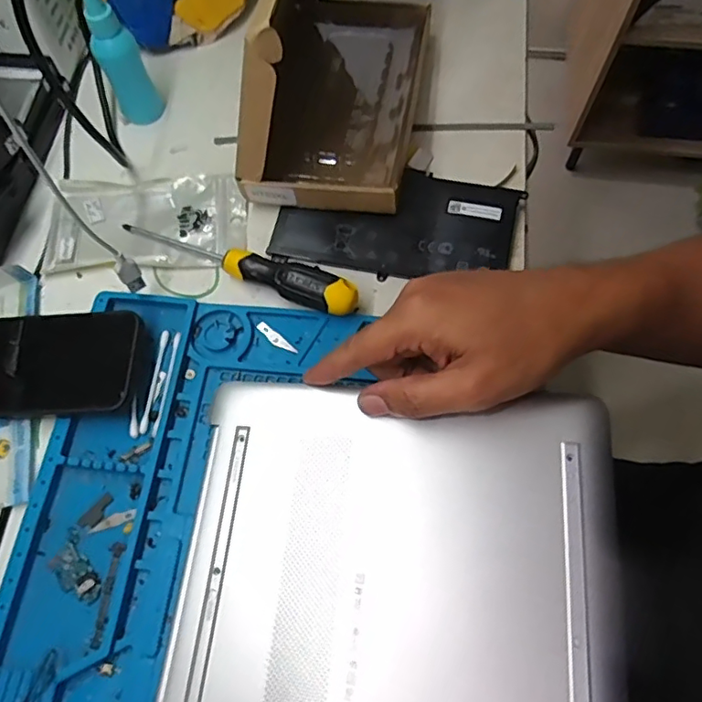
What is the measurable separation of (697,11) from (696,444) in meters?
0.784

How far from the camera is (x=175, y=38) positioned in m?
0.537

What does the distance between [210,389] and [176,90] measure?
0.960 ft

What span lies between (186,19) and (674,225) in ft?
4.234

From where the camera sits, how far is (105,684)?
330 mm

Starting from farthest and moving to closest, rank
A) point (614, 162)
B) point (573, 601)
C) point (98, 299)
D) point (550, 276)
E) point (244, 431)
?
point (614, 162) > point (98, 299) > point (244, 431) > point (550, 276) > point (573, 601)

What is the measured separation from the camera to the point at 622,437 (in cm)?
113.8

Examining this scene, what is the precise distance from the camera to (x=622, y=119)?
50.58 inches

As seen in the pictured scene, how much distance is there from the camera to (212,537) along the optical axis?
1.093ft

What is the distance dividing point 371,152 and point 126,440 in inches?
11.22

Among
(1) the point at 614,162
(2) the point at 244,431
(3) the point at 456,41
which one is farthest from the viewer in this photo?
(1) the point at 614,162

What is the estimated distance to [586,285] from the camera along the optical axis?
12.16 inches

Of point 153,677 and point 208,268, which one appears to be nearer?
point 153,677

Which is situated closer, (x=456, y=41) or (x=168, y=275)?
(x=168, y=275)

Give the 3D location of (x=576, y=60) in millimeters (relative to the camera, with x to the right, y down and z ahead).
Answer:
(525, -676, 1323)

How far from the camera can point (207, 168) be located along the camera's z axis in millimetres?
485

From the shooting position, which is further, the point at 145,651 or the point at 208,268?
the point at 208,268

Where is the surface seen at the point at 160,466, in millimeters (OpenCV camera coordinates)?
(-127, 77, 377)

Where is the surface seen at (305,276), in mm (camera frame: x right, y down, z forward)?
(-32, -53, 406)

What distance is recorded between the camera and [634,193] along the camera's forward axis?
1.382 meters

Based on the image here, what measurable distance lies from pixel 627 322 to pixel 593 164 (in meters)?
1.156

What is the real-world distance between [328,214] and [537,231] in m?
1.266

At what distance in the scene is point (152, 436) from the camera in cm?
38.8
